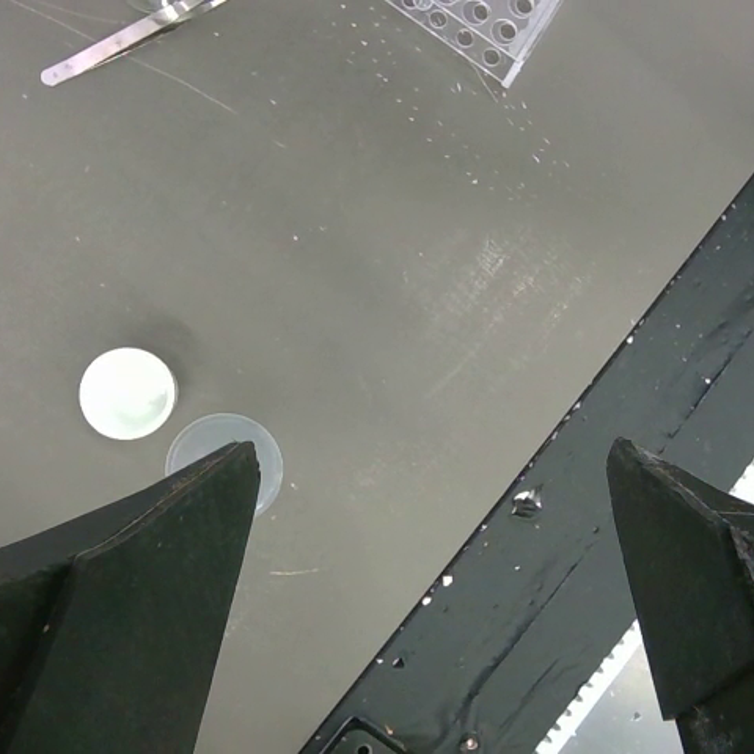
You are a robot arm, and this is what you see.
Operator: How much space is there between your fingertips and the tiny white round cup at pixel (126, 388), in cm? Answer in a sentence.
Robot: Right now, the tiny white round cup at pixel (126, 388) is 22.1 cm from the gripper tips.
